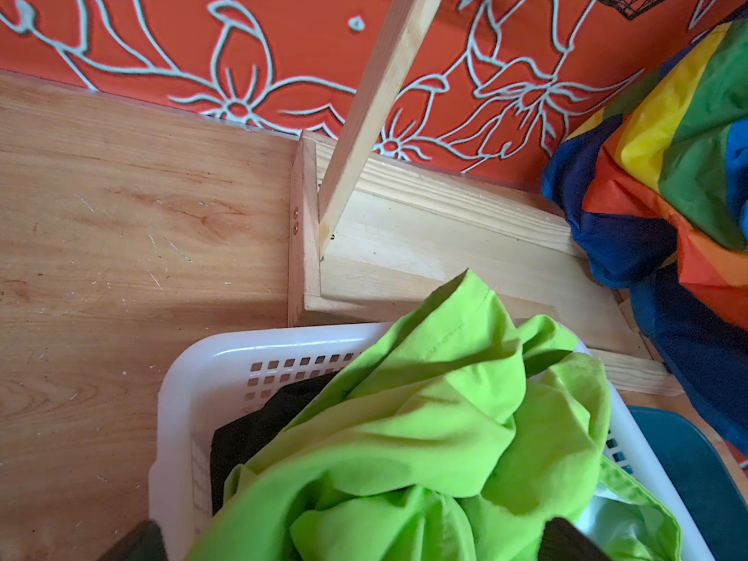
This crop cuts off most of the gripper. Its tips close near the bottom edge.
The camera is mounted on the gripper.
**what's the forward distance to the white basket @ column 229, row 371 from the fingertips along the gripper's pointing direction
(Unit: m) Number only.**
0.125

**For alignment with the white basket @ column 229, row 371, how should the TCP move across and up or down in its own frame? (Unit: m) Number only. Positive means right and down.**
-0.069, 0.039

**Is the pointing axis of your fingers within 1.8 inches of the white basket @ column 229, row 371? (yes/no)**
no

